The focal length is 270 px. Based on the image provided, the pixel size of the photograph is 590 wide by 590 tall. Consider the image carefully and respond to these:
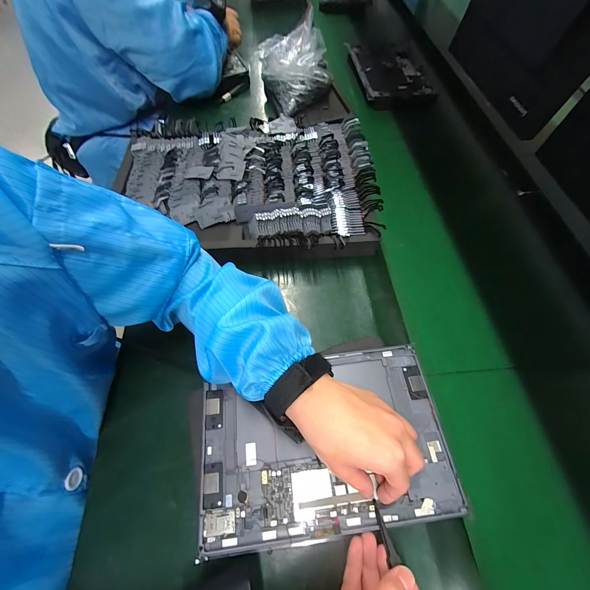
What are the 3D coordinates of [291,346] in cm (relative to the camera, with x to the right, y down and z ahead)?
(-0.3, 4.5, 23.9)

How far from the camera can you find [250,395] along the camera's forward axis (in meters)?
0.24

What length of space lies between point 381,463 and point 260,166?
45.7 centimetres

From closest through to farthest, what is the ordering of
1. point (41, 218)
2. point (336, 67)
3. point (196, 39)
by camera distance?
point (41, 218)
point (196, 39)
point (336, 67)

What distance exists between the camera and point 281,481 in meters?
0.27

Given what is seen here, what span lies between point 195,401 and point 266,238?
23.9 centimetres

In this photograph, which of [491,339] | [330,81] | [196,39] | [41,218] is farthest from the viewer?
[330,81]

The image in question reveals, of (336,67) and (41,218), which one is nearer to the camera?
(41,218)

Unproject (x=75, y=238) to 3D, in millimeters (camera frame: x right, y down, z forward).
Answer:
(-171, -44, 210)

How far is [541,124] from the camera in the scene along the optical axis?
0.52m

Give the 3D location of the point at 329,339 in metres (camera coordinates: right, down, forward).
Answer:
(0.047, 0.062, 0.372)

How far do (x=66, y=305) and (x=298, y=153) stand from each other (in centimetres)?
41.3

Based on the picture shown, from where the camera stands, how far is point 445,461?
27.7cm

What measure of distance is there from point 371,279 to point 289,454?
25.9cm

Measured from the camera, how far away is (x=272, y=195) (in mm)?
439

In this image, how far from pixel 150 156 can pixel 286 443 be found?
0.52 metres

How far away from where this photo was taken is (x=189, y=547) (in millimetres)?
268

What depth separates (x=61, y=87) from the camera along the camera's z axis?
23.15 inches

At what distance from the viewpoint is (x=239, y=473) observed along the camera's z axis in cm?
27.9

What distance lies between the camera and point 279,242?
1.323 feet

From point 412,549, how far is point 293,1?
136.2 centimetres

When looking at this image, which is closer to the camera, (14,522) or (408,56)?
(14,522)

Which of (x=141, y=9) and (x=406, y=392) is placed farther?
(x=141, y=9)
